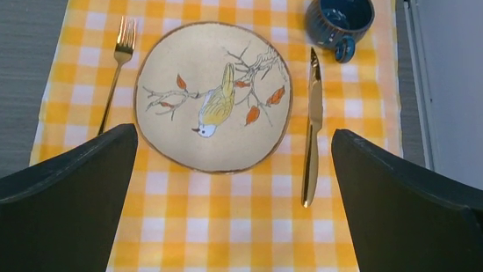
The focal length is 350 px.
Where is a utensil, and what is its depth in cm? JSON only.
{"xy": [316, 89], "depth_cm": 47.0}
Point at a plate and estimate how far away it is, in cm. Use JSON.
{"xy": [212, 93], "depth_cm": 44.2}
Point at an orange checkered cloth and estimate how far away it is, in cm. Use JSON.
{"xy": [200, 236], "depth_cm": 39.3}
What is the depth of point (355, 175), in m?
0.122
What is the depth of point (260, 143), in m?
0.424
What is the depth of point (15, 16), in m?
0.454
